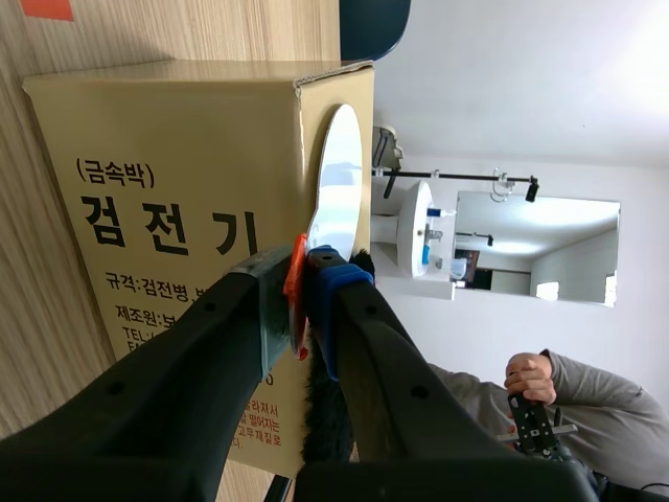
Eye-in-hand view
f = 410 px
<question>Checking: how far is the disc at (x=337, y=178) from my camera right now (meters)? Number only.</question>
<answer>0.145</answer>
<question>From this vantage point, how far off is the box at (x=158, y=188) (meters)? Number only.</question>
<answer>0.139</answer>
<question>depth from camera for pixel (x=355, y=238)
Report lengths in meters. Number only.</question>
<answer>0.197</answer>
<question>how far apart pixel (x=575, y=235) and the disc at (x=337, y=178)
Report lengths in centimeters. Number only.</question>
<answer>272.1</answer>
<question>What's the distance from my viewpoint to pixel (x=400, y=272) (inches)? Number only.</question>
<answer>93.9</answer>
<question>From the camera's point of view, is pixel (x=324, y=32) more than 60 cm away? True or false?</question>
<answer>false</answer>
